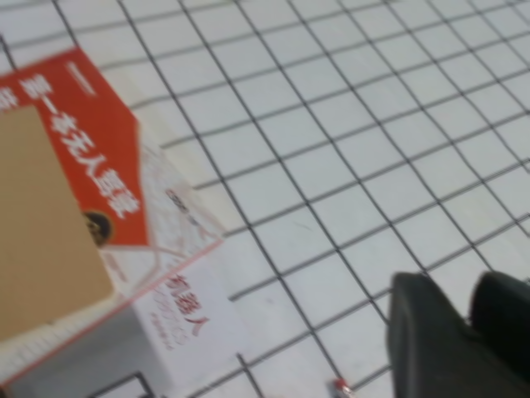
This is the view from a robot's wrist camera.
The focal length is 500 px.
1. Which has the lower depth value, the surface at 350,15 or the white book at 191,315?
The white book at 191,315.
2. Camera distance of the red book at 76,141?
About 0.299 m.
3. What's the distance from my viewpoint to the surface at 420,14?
About 0.472 m.
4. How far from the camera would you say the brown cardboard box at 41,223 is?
About 0.264 m.
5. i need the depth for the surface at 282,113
About 0.372 m.
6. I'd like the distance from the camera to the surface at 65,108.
About 0.310 m.
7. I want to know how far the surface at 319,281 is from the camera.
About 0.307 m.
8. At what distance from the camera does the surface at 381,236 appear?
About 0.334 m.
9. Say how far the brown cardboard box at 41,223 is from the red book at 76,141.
About 0.059 m.
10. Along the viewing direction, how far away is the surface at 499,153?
About 0.398 m.
